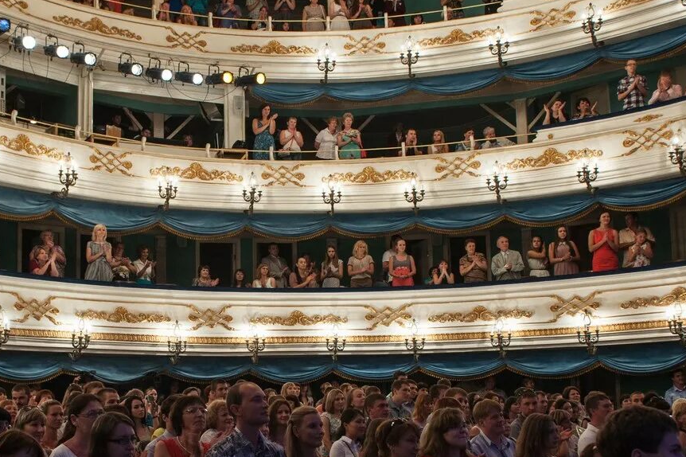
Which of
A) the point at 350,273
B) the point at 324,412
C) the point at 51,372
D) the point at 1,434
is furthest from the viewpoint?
the point at 350,273

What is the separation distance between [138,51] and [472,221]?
7.69 m

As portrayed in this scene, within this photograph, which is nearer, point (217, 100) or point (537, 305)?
point (537, 305)

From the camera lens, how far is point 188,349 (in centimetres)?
1664

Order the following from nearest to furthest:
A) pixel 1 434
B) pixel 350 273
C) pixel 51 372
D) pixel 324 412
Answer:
pixel 1 434, pixel 324 412, pixel 51 372, pixel 350 273

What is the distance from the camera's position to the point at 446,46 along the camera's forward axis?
19.5m

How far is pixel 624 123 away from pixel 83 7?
35.0 ft

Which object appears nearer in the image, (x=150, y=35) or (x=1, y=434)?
(x=1, y=434)

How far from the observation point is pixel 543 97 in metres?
20.8

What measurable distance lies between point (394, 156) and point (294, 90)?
2627 mm

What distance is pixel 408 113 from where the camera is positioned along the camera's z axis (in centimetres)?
2231

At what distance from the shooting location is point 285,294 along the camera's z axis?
17.7 meters

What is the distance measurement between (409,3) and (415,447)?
65.5 ft

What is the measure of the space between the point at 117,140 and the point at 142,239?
8.79 ft

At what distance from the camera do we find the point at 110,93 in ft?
63.1

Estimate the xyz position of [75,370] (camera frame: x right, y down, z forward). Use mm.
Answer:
(-4758, 2515, 15495)

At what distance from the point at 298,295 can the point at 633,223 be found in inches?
252

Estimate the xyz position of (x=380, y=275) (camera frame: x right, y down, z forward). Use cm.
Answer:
(79, 103, 1991)

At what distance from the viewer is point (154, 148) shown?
58.6 feet

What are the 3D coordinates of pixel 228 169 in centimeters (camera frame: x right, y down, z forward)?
(-236, -120, 1836)

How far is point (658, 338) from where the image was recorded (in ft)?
51.7

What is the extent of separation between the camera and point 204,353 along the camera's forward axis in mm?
16805

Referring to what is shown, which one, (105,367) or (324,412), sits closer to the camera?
(324,412)
